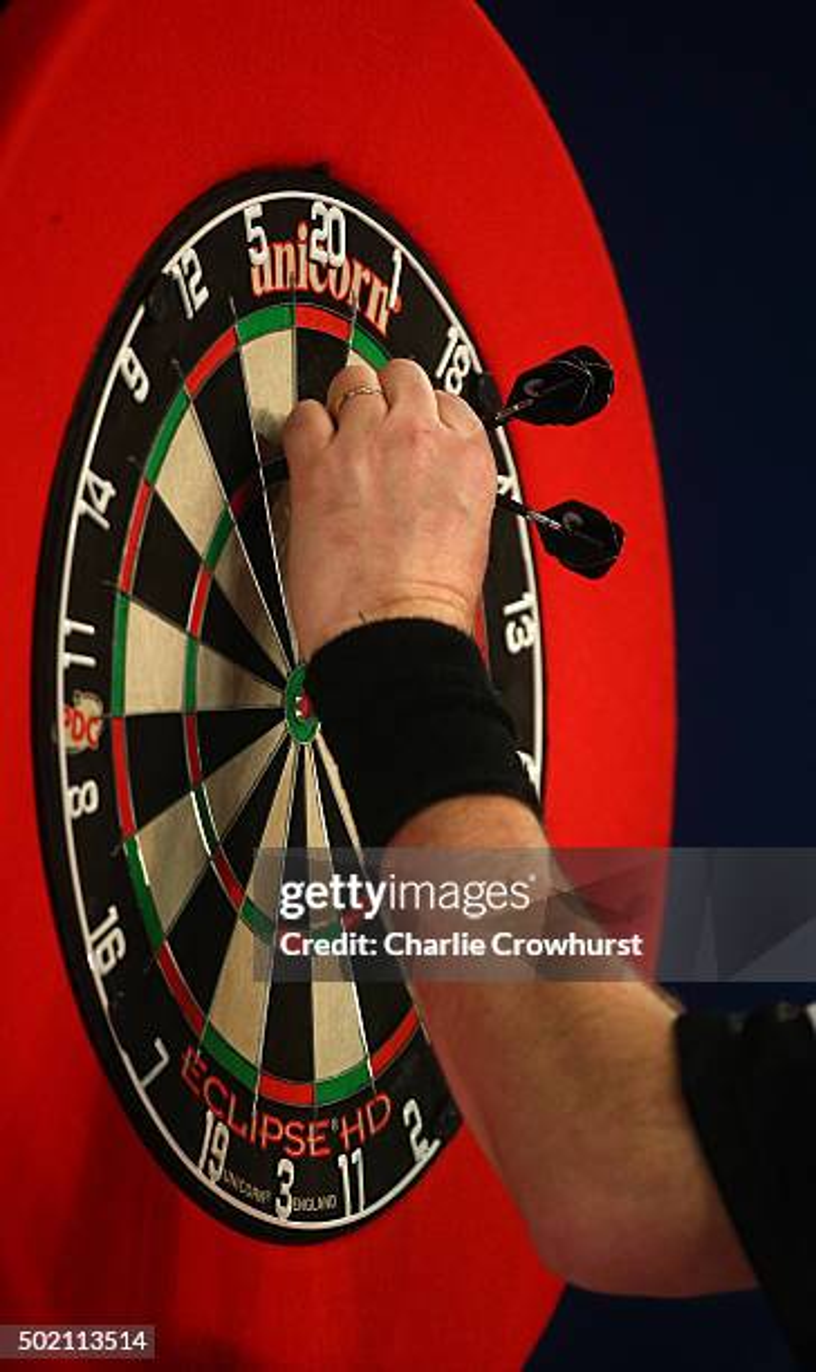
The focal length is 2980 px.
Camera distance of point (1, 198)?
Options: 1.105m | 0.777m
1.105m
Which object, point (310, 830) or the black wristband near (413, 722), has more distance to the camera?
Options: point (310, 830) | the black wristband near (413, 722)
point (310, 830)
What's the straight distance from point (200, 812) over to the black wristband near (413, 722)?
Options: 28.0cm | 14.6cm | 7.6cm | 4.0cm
14.6cm
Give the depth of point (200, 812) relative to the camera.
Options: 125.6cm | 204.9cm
125.6cm
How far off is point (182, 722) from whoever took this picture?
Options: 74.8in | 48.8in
48.8in
